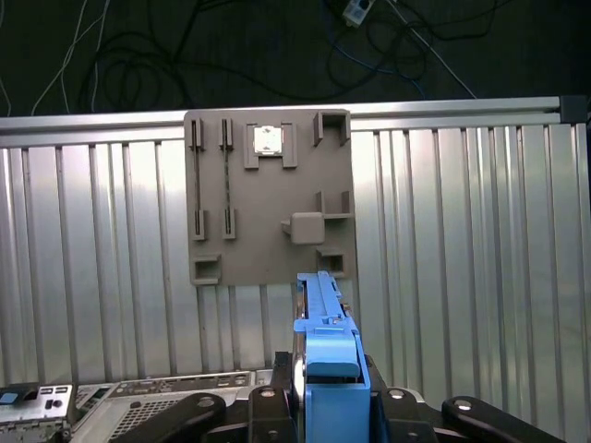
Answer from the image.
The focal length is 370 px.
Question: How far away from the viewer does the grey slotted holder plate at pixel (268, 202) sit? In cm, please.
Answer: 45.6 cm

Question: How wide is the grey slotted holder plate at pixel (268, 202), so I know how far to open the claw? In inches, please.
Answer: 8.0 in

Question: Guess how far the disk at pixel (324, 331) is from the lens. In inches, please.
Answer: 4.8 in

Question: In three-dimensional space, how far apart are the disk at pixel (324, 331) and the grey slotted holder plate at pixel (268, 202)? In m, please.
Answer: 0.343 m

